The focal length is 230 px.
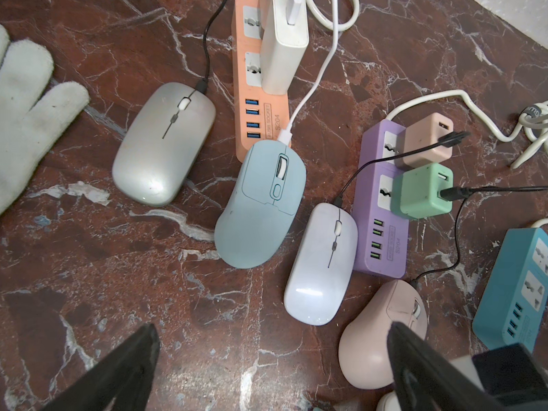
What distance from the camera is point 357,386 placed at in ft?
0.727

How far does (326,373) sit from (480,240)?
0.269 meters

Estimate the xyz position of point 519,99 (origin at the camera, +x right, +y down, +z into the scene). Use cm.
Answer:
(41.9, -17.0, 39.6)

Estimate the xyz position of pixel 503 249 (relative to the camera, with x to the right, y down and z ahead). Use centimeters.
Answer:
(31.5, 5.6, 31.9)

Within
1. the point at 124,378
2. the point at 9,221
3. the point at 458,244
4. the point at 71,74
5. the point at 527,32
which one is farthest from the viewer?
the point at 527,32

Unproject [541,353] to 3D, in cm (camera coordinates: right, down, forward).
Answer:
(35.9, 18.5, 31.3)

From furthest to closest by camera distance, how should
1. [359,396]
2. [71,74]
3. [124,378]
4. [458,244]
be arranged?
[458,244] > [359,396] > [71,74] > [124,378]

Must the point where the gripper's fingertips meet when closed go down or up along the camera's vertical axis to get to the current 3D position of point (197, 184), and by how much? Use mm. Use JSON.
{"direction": "up", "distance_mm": 69}

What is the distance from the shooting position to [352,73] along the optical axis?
0.974 feet

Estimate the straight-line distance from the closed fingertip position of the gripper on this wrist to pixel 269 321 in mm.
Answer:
132

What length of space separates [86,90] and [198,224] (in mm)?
147

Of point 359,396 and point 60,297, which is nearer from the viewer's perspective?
point 60,297

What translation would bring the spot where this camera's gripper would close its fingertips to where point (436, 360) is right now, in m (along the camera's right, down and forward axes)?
(0.051, -0.005, -0.024)

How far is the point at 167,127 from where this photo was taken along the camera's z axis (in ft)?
0.637

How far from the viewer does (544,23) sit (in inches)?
17.62

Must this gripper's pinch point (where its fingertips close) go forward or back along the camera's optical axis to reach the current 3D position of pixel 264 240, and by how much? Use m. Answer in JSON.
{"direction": "forward", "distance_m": 0.093}

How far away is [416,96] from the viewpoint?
0.324 m

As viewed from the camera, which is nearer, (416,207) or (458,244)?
(416,207)

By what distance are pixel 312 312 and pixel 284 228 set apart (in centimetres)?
8.2

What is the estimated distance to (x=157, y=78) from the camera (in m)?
0.224

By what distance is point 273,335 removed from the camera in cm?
21.7

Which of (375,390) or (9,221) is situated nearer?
(9,221)

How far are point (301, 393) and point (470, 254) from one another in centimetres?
26.9

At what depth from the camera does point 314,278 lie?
21.2 centimetres

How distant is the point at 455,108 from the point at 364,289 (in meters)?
0.294

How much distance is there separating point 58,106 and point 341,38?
1.038 feet

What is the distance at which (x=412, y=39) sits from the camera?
0.342 meters
